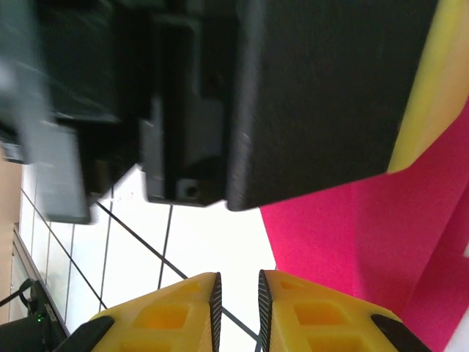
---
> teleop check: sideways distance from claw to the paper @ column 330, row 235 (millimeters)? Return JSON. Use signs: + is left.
{"left_mm": -41}
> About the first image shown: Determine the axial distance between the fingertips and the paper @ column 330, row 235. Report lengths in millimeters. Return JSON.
{"value_mm": 39}
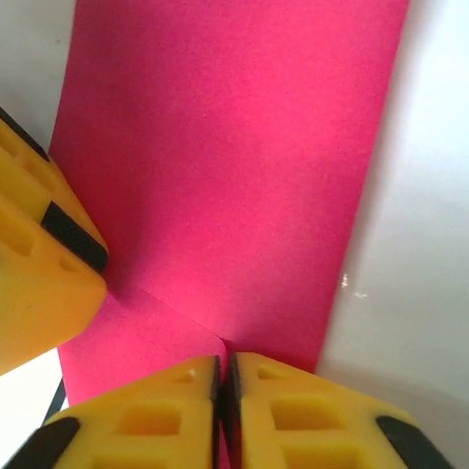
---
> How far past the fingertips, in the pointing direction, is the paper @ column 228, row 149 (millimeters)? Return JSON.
{"value_mm": 32}
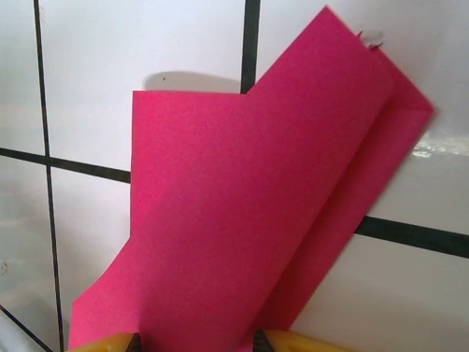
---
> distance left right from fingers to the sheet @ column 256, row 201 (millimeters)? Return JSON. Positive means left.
{"left_mm": -12}
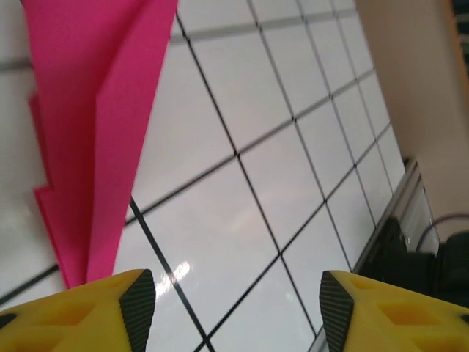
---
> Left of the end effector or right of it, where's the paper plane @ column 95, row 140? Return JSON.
{"value": "left"}
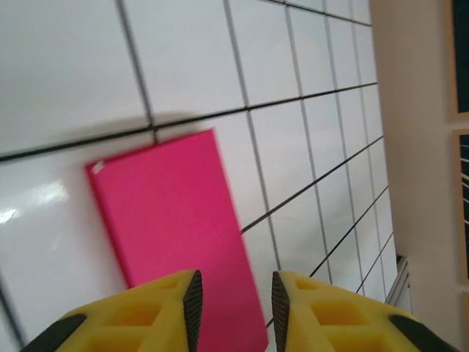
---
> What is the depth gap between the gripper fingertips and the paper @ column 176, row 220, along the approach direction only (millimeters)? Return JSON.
{"value_mm": 76}
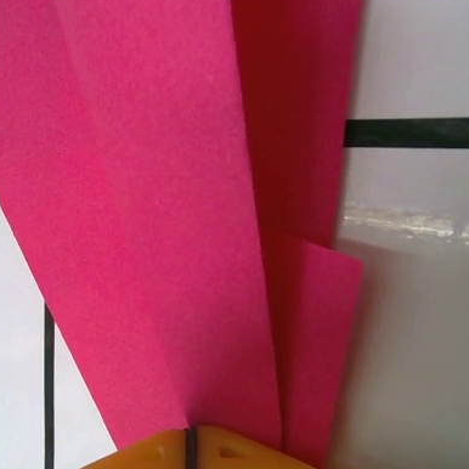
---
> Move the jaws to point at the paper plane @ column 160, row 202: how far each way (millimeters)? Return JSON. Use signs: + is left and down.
{"left_mm": 6, "down_mm": -47}
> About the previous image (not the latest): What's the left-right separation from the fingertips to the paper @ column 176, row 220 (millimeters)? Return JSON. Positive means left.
{"left_mm": 36}
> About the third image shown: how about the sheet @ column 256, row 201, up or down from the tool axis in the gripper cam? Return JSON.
{"value": "up"}
